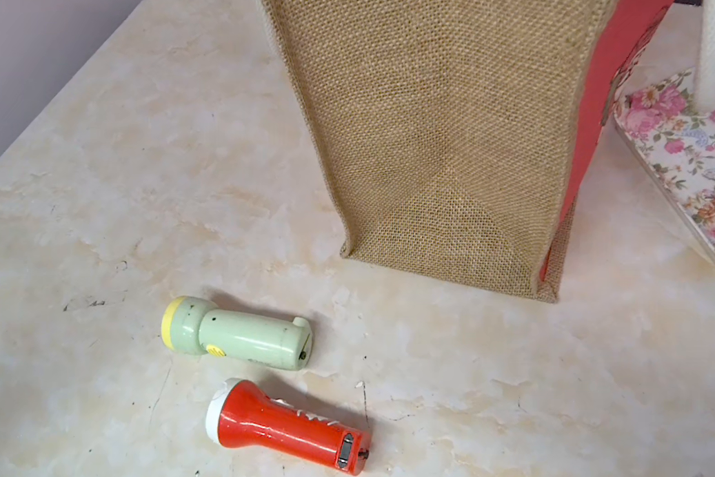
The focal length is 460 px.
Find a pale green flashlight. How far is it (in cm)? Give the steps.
Position in the image: (199, 328)
Edge pixels: (162, 320), (312, 347)
Span in the image = √((312 − 162)² + (347 − 320)²) = 152 px
Real span ≈ 12.7 cm
Depth = focal length × real span / span in the image = 460 × 12.7 / 152 = 38.4 cm
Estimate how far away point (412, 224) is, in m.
0.373
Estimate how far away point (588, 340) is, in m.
0.354
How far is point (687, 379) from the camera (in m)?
0.328
